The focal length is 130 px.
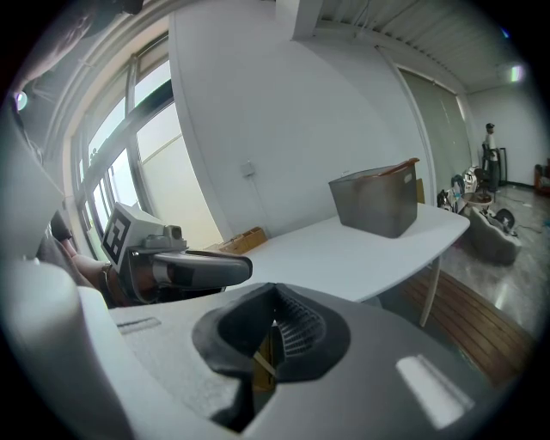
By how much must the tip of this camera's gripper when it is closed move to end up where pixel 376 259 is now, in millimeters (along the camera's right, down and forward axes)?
(338, 77, 244)

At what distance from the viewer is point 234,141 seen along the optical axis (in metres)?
0.83

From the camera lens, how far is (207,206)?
0.90 m

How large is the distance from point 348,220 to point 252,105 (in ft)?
3.37

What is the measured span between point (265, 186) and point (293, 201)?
23.4 centimetres

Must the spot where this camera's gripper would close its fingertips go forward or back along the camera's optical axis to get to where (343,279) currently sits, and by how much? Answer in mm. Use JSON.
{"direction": "forward", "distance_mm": 237}

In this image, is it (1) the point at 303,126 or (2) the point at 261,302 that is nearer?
(2) the point at 261,302

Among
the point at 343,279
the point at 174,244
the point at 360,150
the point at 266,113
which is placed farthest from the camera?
the point at 360,150

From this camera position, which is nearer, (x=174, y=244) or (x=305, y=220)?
(x=174, y=244)

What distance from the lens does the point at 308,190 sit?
92.7cm

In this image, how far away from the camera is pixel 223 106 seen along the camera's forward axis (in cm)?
76.0

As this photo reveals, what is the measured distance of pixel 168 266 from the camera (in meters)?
0.10

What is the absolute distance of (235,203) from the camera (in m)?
0.92

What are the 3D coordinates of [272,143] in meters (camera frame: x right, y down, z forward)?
(-0.017, -0.538, 0.849)

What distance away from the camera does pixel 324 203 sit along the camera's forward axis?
0.95 metres

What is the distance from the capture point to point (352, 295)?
281 mm

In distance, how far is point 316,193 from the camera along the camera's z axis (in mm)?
935

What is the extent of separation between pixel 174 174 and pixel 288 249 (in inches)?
56.05

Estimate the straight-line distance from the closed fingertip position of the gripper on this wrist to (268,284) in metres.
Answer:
0.006

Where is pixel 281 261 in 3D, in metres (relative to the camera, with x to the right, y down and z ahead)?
(0.028, 0.192, 0.569)

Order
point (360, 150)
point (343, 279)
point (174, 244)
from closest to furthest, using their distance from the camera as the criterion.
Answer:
point (174, 244) < point (343, 279) < point (360, 150)

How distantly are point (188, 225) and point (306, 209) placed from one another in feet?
4.03

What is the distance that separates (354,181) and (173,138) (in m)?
1.74

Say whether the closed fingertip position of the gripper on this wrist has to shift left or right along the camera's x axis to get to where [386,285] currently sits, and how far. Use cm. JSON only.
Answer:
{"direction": "right", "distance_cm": 29.6}

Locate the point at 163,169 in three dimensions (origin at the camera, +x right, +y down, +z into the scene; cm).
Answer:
(-125.8, -55.9, 114.4)

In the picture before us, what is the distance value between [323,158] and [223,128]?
30.40 inches

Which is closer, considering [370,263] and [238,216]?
[370,263]
